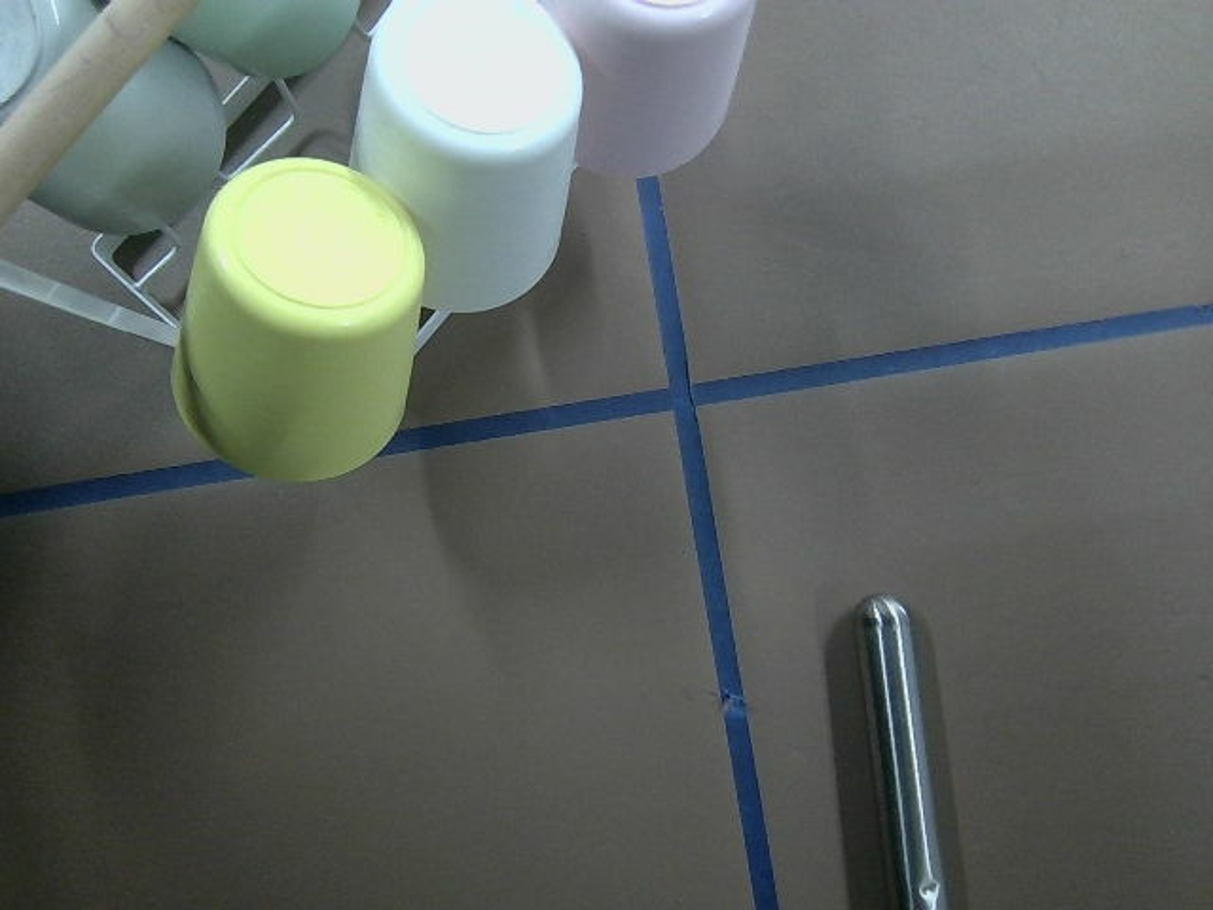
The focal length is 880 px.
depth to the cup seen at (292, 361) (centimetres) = 23
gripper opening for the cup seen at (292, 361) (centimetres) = 6
